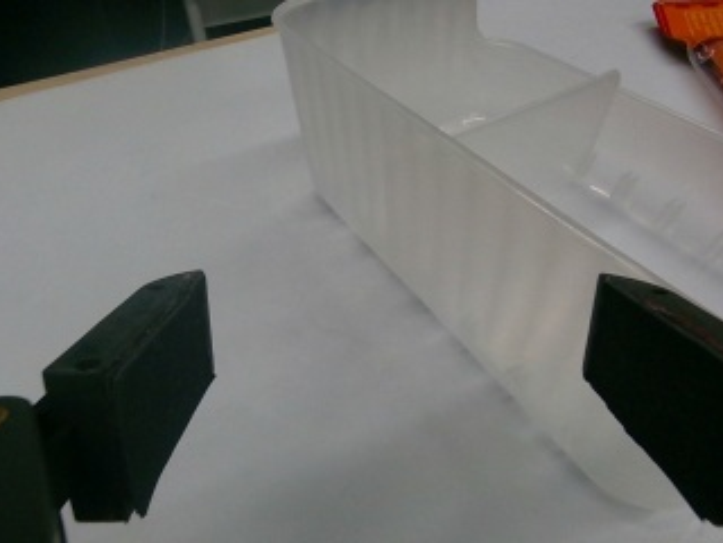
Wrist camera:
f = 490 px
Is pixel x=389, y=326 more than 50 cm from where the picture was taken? No.
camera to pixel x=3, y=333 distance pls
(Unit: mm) Pixel x=3, y=333 sits about 209 mm away.
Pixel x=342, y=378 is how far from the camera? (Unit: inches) I'd say 7.6 in.
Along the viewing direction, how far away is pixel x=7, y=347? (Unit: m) Approximately 0.204 m.
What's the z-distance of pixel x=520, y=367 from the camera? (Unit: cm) Its depth is about 16.4 cm.
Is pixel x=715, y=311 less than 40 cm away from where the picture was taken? Yes.
